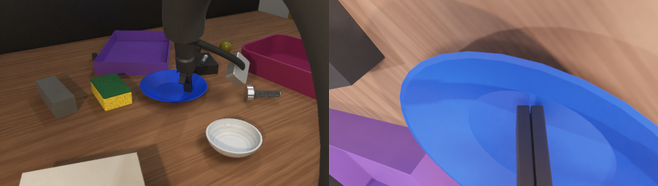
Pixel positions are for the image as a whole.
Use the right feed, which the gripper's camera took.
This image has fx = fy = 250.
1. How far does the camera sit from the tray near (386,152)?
8.4 in
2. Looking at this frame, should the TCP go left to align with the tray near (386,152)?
yep
